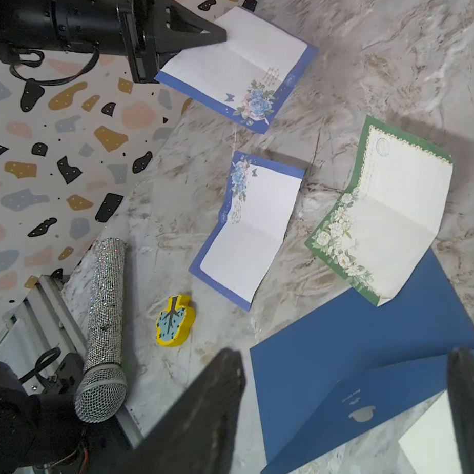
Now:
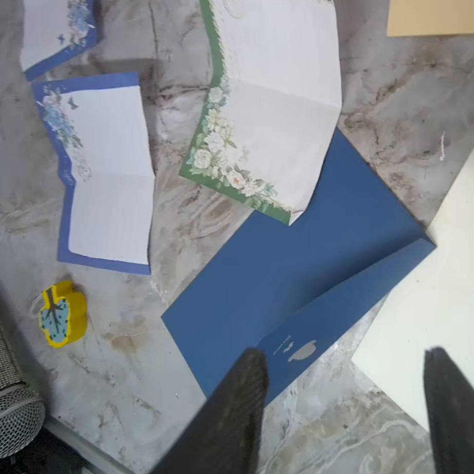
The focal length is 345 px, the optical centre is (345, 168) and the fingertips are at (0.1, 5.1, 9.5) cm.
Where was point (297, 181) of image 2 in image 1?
[391, 276]
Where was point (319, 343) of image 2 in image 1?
[376, 413]
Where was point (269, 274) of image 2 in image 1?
[348, 342]
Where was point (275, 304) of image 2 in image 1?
[345, 369]
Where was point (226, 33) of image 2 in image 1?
[369, 162]
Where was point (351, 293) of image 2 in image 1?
[412, 376]
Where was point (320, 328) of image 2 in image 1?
[380, 398]
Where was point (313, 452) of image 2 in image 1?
out of view
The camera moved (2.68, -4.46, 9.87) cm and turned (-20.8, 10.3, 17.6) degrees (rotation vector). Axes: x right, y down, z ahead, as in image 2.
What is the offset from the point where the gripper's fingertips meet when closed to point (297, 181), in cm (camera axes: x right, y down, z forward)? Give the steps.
Match in image 1: (391, 276)
Lens distortion: small, but non-square pixels can throw off triangulation
Depth ≈ 26.0 cm
Right of the camera = (x - centre x) * depth / focal length = (297 - 345) * 26.0 / 345 = -3.6 cm
Down from the camera = (y - centre y) * depth / focal length = (181 - 168) * 26.0 / 345 = 1.0 cm
Offset = (right, down, depth) - fingertips = (-3.6, 1.0, 26.0) - (0.1, 5.1, 9.5) = (-3.7, -4.1, 16.5) cm
Is that point where the fingertips would close? no
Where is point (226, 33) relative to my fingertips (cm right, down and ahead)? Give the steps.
Match in image 1: (369, 162)
Lens distortion: small
Corrected for the turn = (369, 162) rotated by (20.8, -10.3, -17.6) degrees = (283, 34)
Parallax in x = 283 - 226 = 57 px
Pixels from centre = 283 - 345 = -62 px
Depth = (focal length * move right - pixels from centre * move ahead) / parallax = (345 * 2.68 - (-62) * 9.87) / 57 = (924.6 - (-611.94)) / 57 = 1536.54 / 57 = 27.0 cm
Right of the camera ≈ -9.4 cm
Down from the camera ≈ -9.9 cm
Offset = (right, down, depth) - fingertips = (-9.4, -9.9, 27.0) - (0.1, 5.1, 9.5) = (-9.5, -15.0, 17.5) cm
Is that point where the fingertips would close? no
